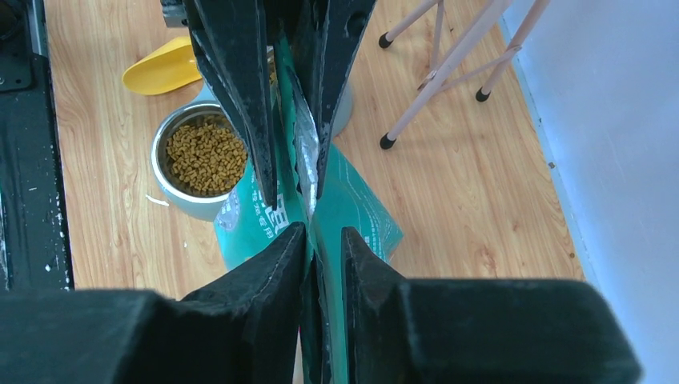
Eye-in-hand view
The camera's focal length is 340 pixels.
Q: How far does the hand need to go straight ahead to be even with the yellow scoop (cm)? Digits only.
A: 33.5
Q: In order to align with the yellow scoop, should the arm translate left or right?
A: left
